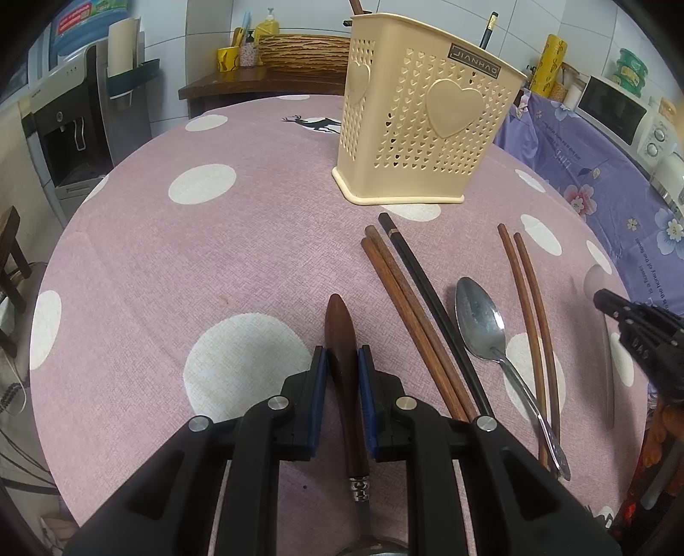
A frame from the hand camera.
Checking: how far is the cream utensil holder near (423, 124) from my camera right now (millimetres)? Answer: 160 mm.
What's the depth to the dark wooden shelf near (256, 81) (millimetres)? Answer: 525 mm.
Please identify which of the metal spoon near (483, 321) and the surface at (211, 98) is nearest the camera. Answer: The metal spoon near (483, 321).
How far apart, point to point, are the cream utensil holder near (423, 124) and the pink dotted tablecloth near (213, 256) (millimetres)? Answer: 175 mm.
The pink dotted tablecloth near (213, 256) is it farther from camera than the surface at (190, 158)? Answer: No.
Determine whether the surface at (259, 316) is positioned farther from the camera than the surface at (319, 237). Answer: No.
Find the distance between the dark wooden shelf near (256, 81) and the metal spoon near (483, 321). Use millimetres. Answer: 768 mm.
